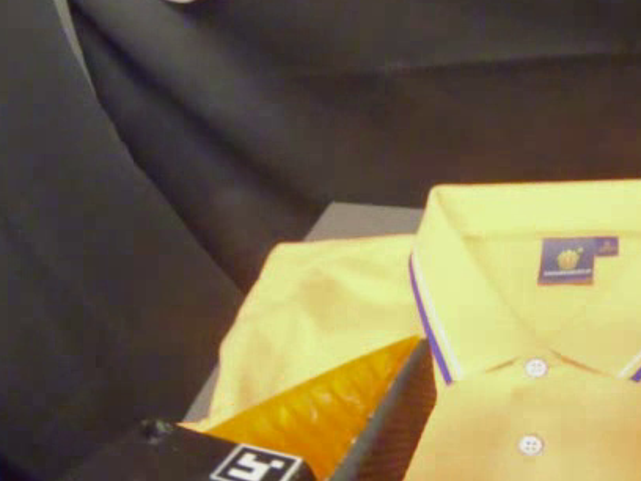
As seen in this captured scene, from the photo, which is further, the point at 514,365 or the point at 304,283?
the point at 304,283

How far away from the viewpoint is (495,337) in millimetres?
235

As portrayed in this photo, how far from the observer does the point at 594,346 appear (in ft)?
0.670

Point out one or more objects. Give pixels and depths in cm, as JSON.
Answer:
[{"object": "folded yellow polo shirt", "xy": [561, 456], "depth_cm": 17.7}]

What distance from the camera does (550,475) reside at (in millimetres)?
174

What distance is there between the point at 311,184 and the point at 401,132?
23.6 centimetres

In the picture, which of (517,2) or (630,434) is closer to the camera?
(630,434)

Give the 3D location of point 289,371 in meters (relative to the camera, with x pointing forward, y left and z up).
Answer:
(0.256, 0.021, -0.074)

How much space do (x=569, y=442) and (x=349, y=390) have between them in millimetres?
112

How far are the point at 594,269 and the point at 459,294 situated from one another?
0.235 ft

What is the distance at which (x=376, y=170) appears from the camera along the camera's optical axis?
0.824 m

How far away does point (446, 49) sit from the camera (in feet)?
1.943

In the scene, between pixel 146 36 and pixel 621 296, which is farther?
pixel 146 36

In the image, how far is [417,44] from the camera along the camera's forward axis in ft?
1.999

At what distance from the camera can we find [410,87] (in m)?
0.667

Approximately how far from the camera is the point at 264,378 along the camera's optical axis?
25.6cm

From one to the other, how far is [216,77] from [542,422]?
79.2 centimetres

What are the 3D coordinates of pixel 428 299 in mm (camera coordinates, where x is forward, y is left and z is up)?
(269, -55, -36)
